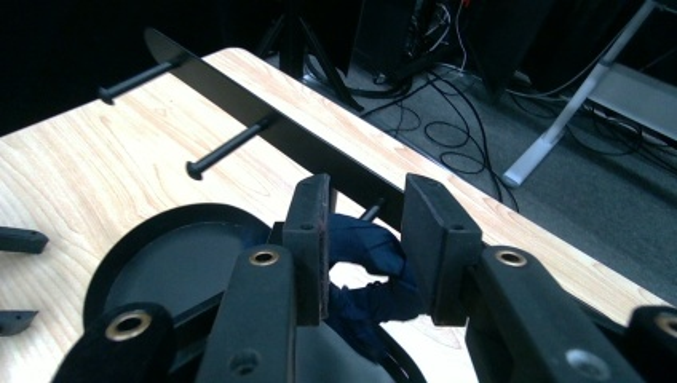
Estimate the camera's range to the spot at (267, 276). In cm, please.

7

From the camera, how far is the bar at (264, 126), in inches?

6

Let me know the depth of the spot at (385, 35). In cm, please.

147

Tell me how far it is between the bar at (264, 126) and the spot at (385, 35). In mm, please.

1473

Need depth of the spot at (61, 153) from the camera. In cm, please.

38

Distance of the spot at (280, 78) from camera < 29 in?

yes

